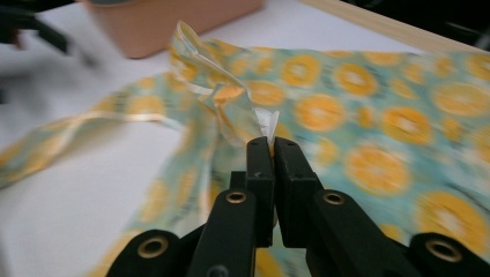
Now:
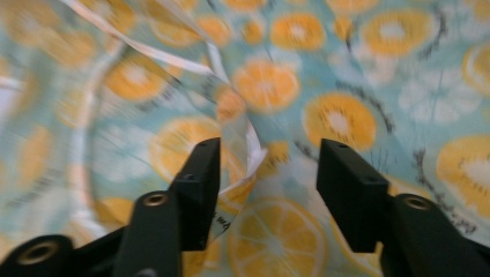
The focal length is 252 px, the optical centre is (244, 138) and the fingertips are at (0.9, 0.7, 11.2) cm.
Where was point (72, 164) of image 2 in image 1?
[202, 191]
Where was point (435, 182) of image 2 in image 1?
out of view
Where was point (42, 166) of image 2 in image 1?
[187, 195]
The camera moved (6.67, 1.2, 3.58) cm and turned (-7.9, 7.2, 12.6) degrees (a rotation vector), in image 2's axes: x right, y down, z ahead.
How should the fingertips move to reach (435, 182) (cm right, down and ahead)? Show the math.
Same point in image 1: out of view, so can't triangulate
Depth ≈ 14.3 cm
Right of the camera = (x − centre x) × depth / focal length = (435 − 244) × 14.3 / 252 = 10.8 cm
Down from the camera = (y − centre y) × depth / focal length = (182 − 138) × 14.3 / 252 = 2.5 cm
From the fingertips = (right, down, depth) − fingertips = (10.8, 2.5, 14.3) − (0.9, 0.7, 11.2) = (9.9, 1.8, 3.1) cm
Between the fingers? no
